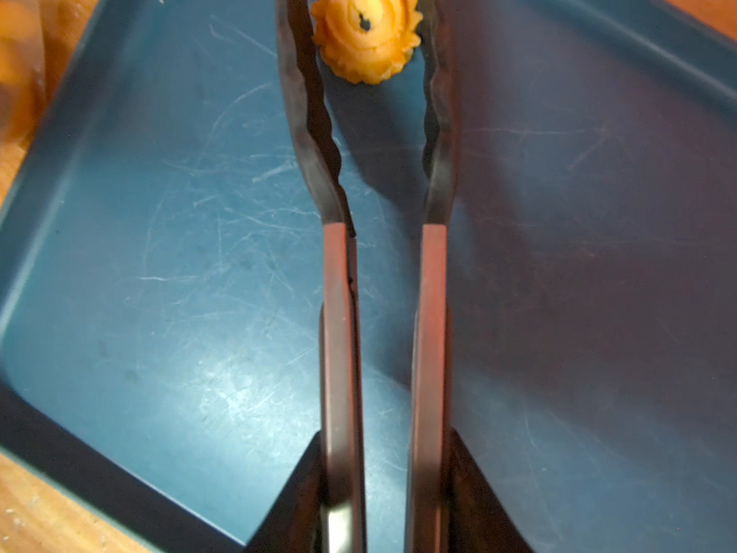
> Of the spot at pixel [337, 462] and the spot at pixel [194, 109], which lies nearer to the camera?
the spot at pixel [337, 462]
> So how far is the spot at pixel [194, 109] from the spot at pixel [718, 493]?
approx. 266 millimetres
> Answer this for the image: the spot at pixel [330, 426] closer to the camera than the spot at pixel [223, 534]?
yes
> At what distance from the camera does the spot at pixel [718, 493] appear?
approx. 122 millimetres
> how far away is the spot at pixel [87, 318] from the camera in this shot
approx. 143 millimetres
> how far away is the spot at pixel [134, 120] from the camera in this shot
approx. 137 millimetres
